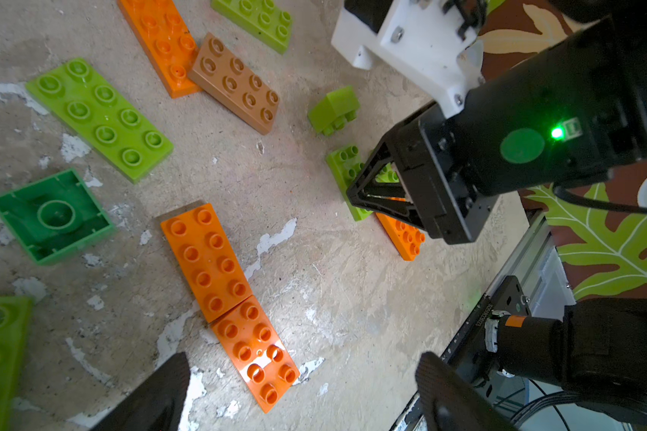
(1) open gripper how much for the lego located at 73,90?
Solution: 3.1 cm
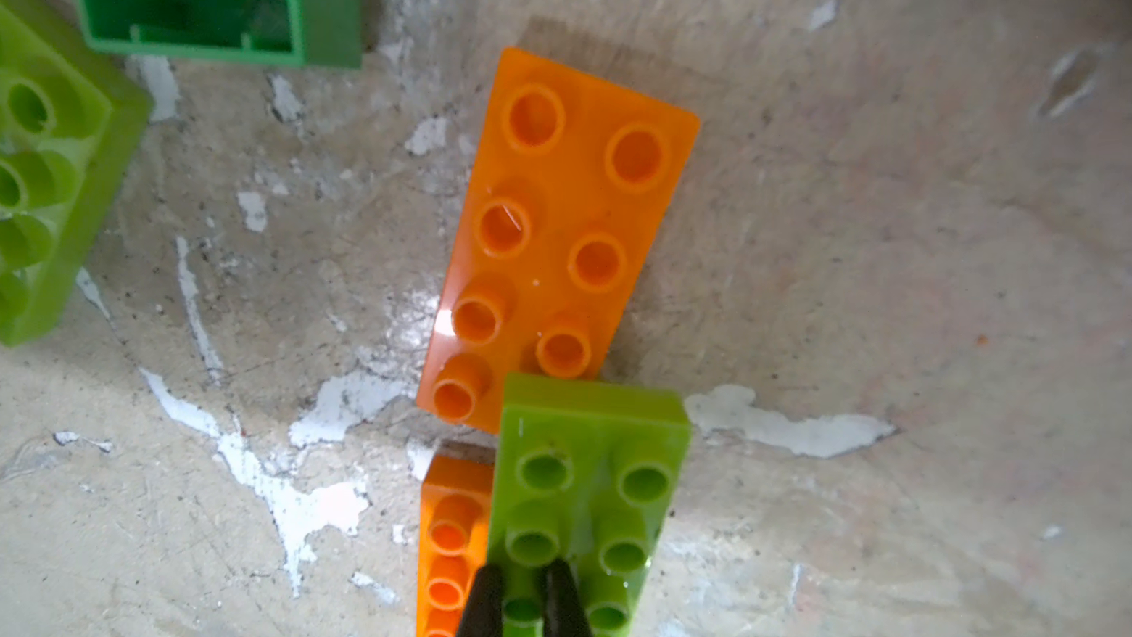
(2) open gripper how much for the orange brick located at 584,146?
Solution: 3.0 cm
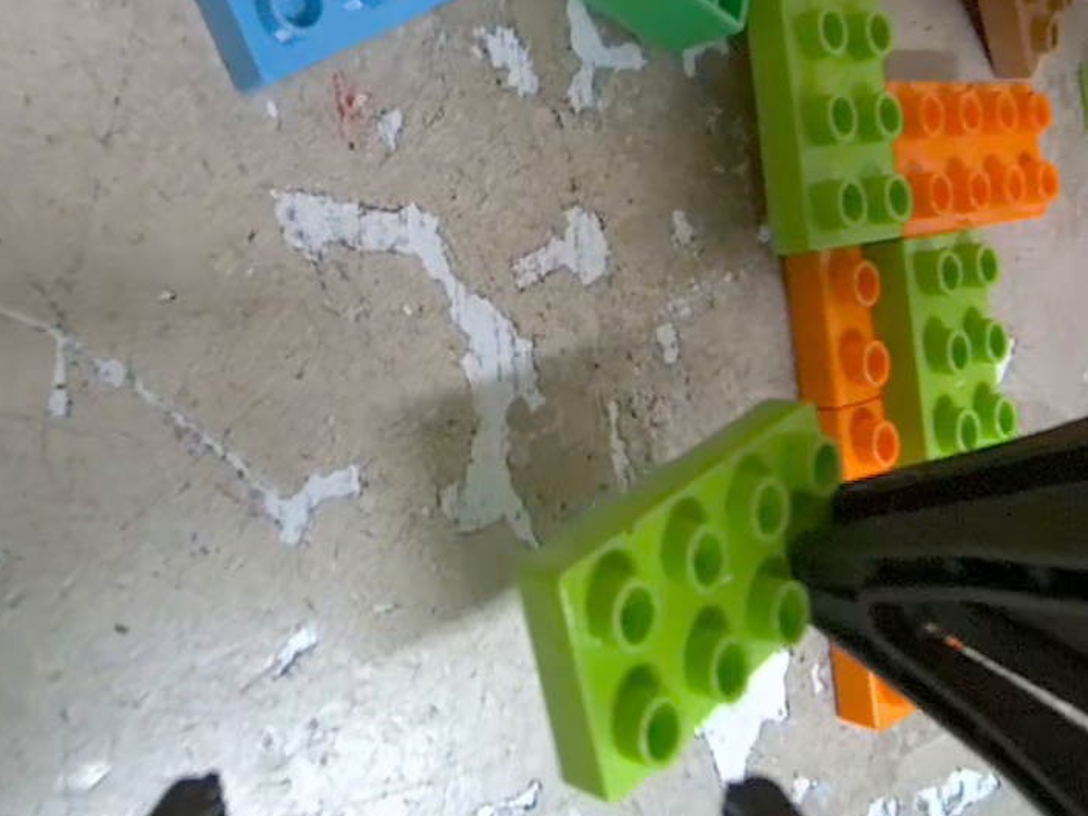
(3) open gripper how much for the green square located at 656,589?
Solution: 3.3 cm
